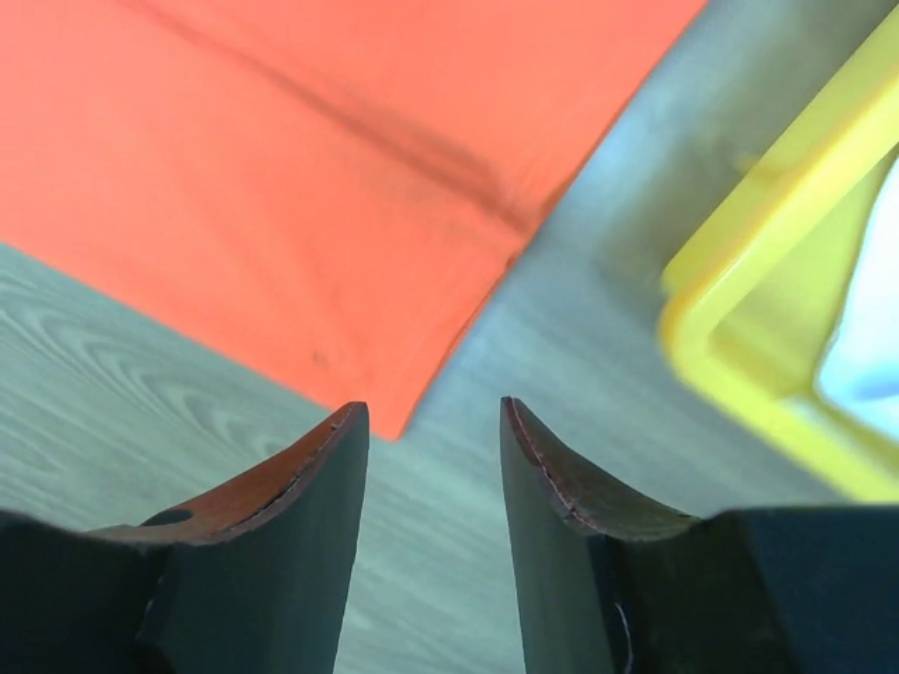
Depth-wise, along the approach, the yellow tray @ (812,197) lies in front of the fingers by 0.044 m.
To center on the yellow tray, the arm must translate right.
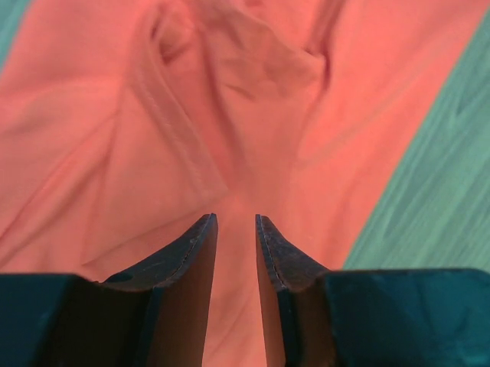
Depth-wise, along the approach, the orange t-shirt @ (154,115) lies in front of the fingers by 0.050 m.
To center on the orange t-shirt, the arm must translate left.
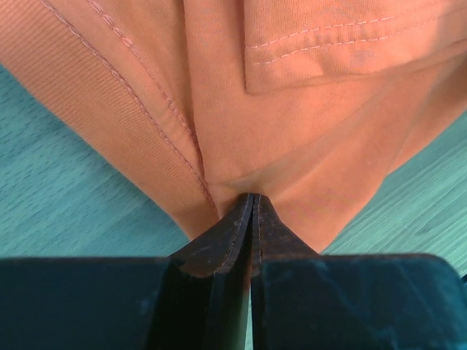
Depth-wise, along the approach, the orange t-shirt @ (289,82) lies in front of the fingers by 0.013 m.
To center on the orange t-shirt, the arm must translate right.
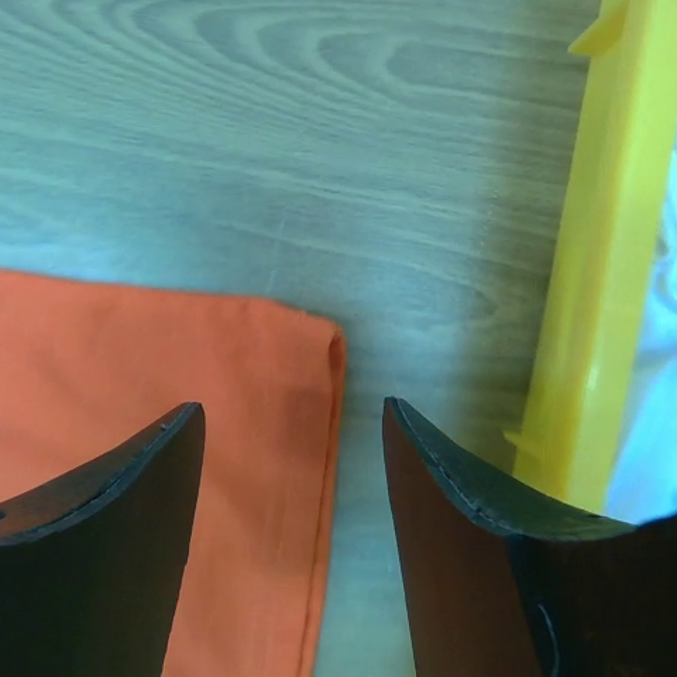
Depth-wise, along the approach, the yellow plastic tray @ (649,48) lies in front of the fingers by 0.050 m.
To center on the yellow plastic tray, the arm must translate right.
